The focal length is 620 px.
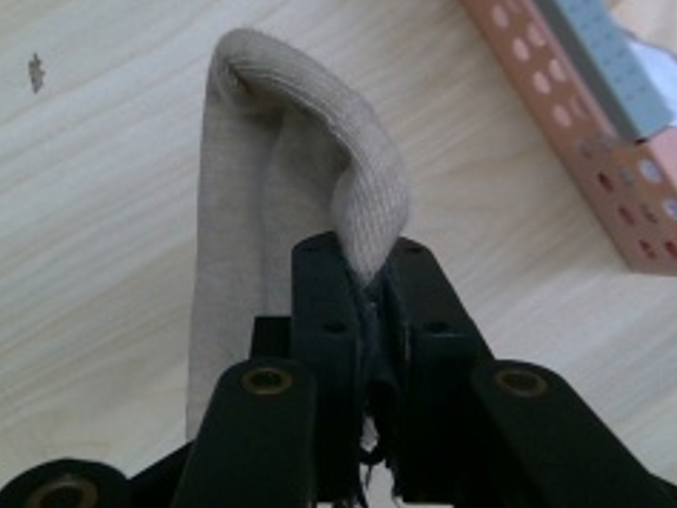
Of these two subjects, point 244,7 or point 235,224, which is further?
point 244,7

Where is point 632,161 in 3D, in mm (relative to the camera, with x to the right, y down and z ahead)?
(99, -31, 214)

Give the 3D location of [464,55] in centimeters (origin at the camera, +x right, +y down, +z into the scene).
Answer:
(5.2, -8.3, 26.2)

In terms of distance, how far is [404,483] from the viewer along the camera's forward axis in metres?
0.084

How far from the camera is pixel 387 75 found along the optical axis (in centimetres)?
25.9

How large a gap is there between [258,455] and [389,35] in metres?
0.229

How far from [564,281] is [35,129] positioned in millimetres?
226

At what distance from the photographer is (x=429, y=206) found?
0.259 metres

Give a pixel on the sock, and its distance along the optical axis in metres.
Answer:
(269,212), 0.143 metres

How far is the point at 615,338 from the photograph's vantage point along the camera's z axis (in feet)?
0.869

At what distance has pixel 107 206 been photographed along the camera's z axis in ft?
0.807

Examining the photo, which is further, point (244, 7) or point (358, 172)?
point (244, 7)

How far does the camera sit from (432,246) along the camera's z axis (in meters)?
0.258

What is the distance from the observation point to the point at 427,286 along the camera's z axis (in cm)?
9.5

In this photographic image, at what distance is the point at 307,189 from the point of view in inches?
5.28

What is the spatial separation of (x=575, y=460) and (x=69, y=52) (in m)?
0.250

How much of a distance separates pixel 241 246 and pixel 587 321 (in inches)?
6.93

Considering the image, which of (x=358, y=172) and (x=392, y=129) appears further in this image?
(x=392, y=129)
